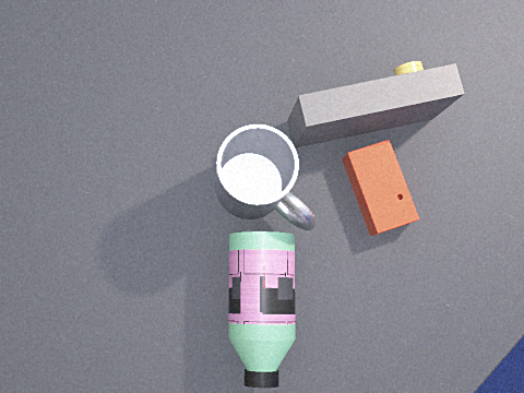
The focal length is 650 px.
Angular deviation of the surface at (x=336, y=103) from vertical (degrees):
90°
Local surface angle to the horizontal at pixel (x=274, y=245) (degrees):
17°
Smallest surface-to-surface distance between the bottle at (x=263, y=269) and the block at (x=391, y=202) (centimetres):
7.3 cm
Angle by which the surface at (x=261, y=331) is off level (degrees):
5°
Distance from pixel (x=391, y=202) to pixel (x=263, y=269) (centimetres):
13.8 cm
